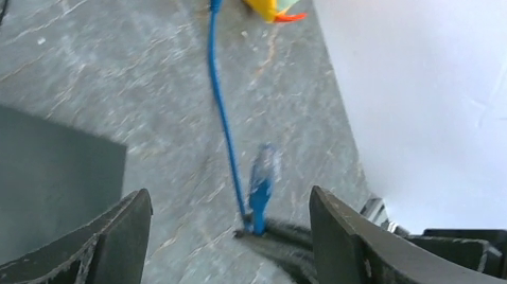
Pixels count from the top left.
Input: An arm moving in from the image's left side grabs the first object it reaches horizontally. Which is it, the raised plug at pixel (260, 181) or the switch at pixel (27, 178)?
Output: the switch
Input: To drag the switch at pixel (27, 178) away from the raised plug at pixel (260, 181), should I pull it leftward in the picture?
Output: yes
